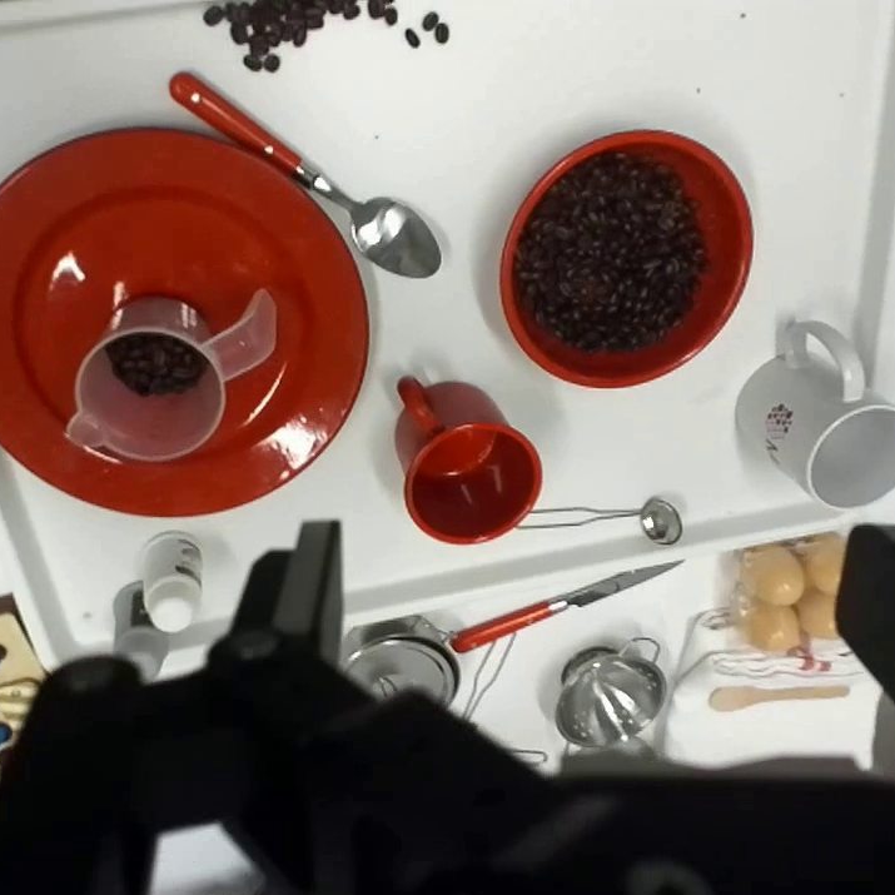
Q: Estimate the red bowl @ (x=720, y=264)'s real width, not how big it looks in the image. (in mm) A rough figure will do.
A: 163 millimeters
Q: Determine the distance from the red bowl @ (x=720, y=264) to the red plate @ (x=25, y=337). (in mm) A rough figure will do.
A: 447 millimeters
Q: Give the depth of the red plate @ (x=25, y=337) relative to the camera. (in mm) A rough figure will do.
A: 577 millimeters
